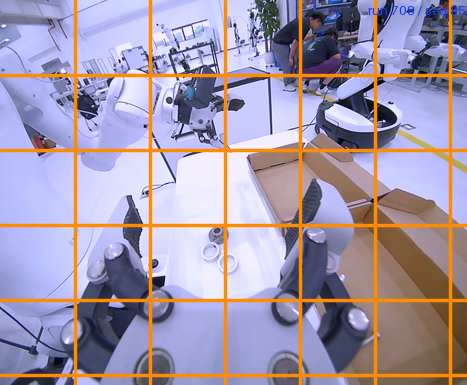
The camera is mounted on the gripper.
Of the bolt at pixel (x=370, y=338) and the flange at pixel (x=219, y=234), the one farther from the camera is the flange.
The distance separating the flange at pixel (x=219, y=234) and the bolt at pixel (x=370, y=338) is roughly 35.4 cm.
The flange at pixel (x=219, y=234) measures 5.3 cm across.
